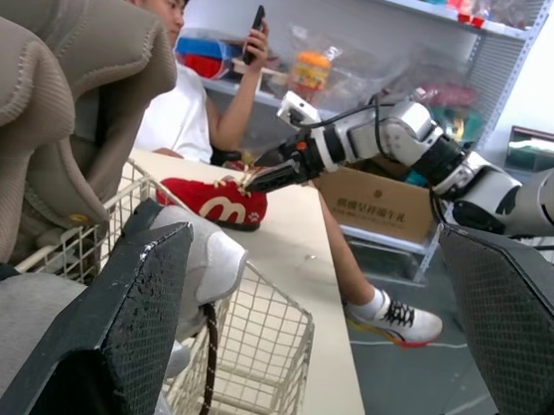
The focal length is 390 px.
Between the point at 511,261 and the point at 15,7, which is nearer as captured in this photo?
the point at 511,261

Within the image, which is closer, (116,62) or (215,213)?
(116,62)

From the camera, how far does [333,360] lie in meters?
0.404

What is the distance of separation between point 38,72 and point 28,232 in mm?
85

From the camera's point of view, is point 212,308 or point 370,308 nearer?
point 212,308

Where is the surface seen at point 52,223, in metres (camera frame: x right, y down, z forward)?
(-0.100, 0.007, 0.172)

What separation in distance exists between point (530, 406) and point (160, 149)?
0.973 m

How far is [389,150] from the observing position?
0.465m

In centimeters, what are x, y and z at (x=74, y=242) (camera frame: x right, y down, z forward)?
(-9.6, 1.7, 18.6)

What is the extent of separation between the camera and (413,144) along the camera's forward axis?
17.54 inches

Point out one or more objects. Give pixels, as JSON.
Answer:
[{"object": "cardboard box", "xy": [382, 201]}]

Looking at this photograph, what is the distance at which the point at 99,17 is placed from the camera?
0.486ft

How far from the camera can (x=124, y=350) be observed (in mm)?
64

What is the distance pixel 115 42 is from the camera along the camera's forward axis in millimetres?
150

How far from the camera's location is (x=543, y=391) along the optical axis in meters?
0.063

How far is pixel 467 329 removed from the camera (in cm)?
8.9

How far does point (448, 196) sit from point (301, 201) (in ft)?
1.019

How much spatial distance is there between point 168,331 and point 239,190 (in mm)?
477
